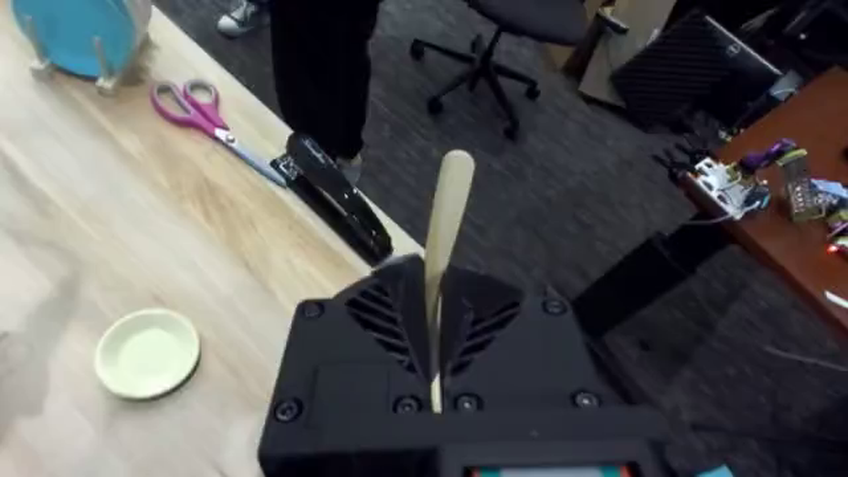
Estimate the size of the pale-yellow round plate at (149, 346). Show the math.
Actual span: about 8.0 cm
Edges: (147, 309), (147, 398)
Span in the image = 398 - 309 = 89 px
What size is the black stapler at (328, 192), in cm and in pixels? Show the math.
Actual span: about 17.2 cm
Edges: (286, 147), (388, 256)
Span in the image = sqrt((388 - 286)^2 + (256 - 147)^2) = 149 px
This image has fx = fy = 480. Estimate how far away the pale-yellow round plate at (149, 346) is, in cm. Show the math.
Depth = focal length * actual span / span in the image = 480 * 8.0 / 89 = 43.1 cm
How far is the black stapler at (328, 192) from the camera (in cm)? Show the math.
Depth = focal length * actual span / span in the image = 480 * 17.2 / 149 = 55.4 cm
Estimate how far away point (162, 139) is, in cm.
56.5
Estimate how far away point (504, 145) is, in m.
2.256
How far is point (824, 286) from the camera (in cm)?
105.8
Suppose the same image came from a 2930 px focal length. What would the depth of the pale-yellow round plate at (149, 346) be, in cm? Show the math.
Depth = focal length * actual span / span in the image = 2930 * 8.0 / 89 = 263.4 cm
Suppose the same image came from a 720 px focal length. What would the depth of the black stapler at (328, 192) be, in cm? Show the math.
Depth = focal length * actual span / span in the image = 720 * 17.2 / 149 = 83.1 cm
